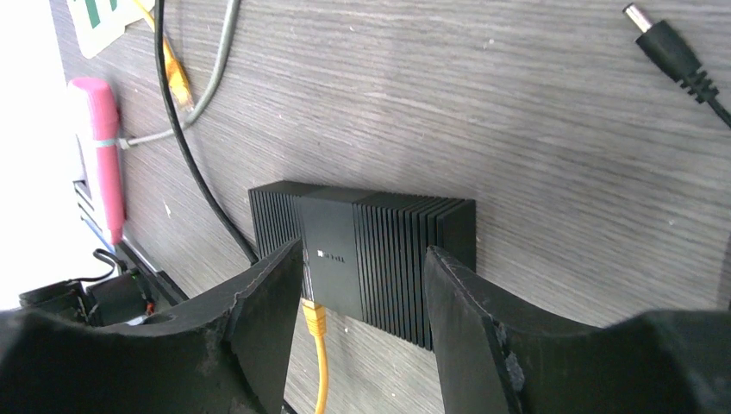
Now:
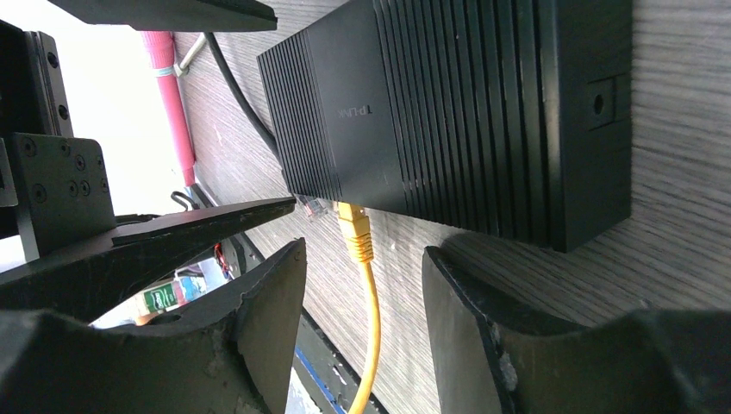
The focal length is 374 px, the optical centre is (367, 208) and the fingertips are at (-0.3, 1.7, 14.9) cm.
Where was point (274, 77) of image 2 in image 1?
[264, 210]
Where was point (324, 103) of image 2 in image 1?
[308, 243]
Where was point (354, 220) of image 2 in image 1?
[315, 308]
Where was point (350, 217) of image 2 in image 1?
[312, 307]
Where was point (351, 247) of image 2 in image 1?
[310, 325]
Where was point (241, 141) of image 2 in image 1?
[198, 222]
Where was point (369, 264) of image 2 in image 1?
[323, 337]
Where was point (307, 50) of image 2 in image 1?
[297, 209]
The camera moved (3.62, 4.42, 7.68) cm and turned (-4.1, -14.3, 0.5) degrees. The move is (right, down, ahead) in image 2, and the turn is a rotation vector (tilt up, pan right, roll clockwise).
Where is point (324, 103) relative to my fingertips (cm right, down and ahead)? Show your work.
Match in image 1: (308, 243)
Lens distortion: small
With the camera's turn undone = (308, 243) rotated by (4.1, 14.3, -0.5) degrees = (402, 216)
Shift in y = 216 − 103 = 113 px
Pixels from centre = 216 − 208 = 8 px
Depth = (focal length × move down − pixels from centre × move ahead) / shift = (374 × 4.42 − 8 × 7.68) / 113 = (1653.08 − 61.44) / 113 = 1591.64 / 113 = 14.1 cm
Right of the camera = (x − centre x) × depth / focal length = (324 − 367) × 14.1 / 374 = -1.6 cm
Down from the camera = (y − centre y) × depth / focal length = (103 − 208) × 14.1 / 374 = -4.0 cm
From the fingertips = (right, down, depth) − fingertips = (-1.6, -4.0, 14.1) − (-0.3, 1.7, 14.9) = (-1.3, -5.7, -0.8) cm
Would closing now pinch that exact spot? no
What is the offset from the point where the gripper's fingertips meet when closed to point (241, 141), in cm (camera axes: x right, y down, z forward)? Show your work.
Match in image 1: (198, 222)
Lens distortion: small
With the camera's turn undone = (198, 222) rotated by (4.1, 14.3, -0.5) degrees = (301, 196)
Shift in x = 301 − 241 = 60 px
Pixels from centre = 301 − 367 = -66 px
Depth = (focal length × move right − pixels from centre × move ahead) / shift = (374 × 3.62 − (-66) × 7.68) / 60 = (1353.88 − (-506.88)) / 60 = 1860.76 / 60 = 31.0 cm
Right of the camera = (x − centre x) × depth / focal length = (241 − 367) × 31.0 / 374 = -10.4 cm
Down from the camera = (y − centre y) × depth / focal length = (141 − 208) × 31.0 / 374 = -5.6 cm
From the fingertips = (right, down, depth) − fingertips = (-10.4, -5.6, 31.0) − (-0.3, 1.7, 14.9) = (-10.1, -7.3, 16.1) cm
Would closing now pinch that exact spot? no
